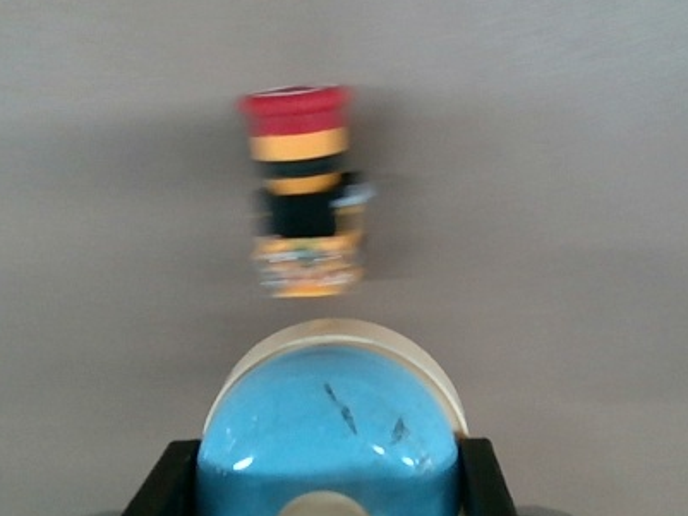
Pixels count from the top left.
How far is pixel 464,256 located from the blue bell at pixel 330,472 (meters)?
0.155 meters.

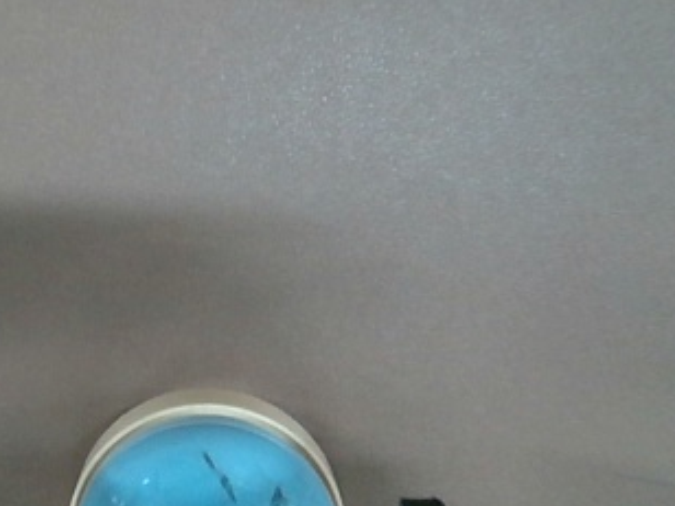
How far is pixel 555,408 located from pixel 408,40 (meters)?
0.092 meters.

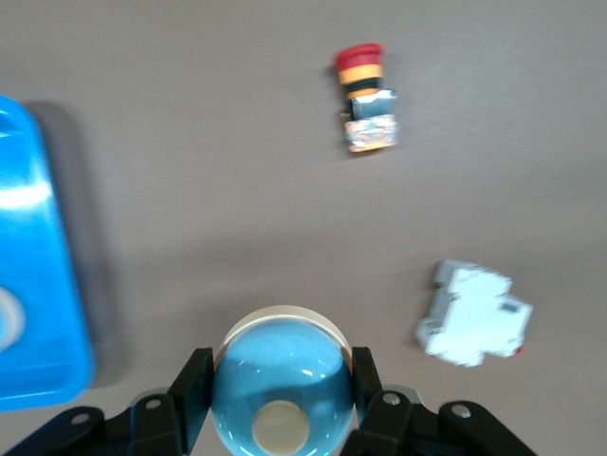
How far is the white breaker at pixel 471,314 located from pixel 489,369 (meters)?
0.082 meters.

